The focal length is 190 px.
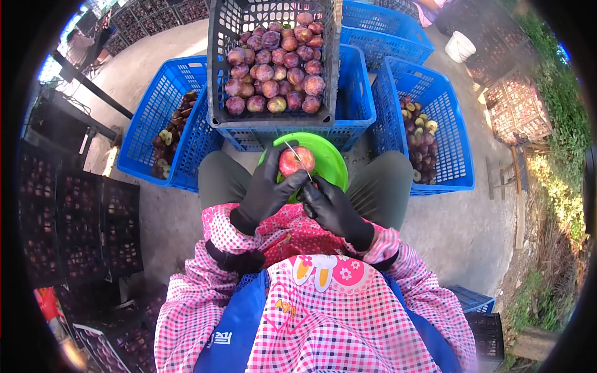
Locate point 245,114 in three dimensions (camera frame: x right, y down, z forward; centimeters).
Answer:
(-18.9, -23.7, 53.4)

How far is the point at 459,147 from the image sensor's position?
594 millimetres

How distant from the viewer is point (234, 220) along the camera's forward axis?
30.3 centimetres

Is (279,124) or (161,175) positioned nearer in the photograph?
(279,124)

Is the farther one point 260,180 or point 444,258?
point 444,258

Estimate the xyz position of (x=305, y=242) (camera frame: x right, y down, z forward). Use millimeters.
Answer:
(-3, 100, 364)

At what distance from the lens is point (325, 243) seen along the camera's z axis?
14.63 inches

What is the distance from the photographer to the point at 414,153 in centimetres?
74.3

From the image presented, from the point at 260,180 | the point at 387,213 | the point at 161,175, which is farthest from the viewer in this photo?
the point at 161,175

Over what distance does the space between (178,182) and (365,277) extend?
63.5 cm

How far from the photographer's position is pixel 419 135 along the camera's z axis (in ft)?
2.318

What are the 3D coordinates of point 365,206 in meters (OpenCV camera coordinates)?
(0.139, 0.036, 0.440)

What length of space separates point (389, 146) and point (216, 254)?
649 mm

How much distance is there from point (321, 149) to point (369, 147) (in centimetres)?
33.0

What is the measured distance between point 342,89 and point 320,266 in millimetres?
811

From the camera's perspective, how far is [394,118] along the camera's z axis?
58.8 centimetres

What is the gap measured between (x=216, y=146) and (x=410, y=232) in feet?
3.209

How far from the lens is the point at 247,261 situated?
344mm

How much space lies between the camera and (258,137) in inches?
25.86

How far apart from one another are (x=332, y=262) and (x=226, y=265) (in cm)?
18.7

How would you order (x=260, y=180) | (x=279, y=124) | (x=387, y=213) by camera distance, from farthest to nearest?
(x=279, y=124) > (x=387, y=213) > (x=260, y=180)

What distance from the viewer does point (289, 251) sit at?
0.355 metres
